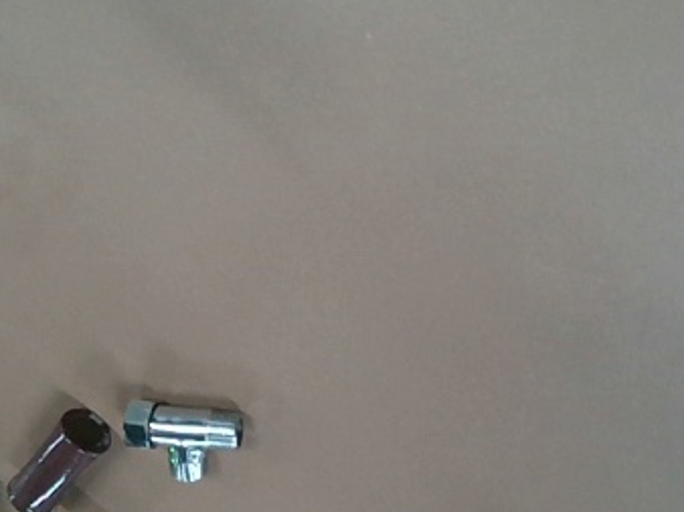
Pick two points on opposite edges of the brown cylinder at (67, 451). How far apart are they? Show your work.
Real size ≈ 6.6 cm
Endpoints: (17, 506), (99, 417)
Size in the image = √((99 − 17)² + (506 − 417)²) = 121 px
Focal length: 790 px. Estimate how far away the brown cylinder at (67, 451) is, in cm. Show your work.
Distance from the camera = focal length × real size ÷ size in the image = 790 × 6.6 ÷ 121 = 43.1 cm
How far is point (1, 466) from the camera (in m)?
0.446
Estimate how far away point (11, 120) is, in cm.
36.2
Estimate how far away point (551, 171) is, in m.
0.324
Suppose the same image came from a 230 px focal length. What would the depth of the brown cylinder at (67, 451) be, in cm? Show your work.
Distance from the camera = focal length × real size ÷ size in the image = 230 × 6.6 ÷ 121 = 12.5 cm
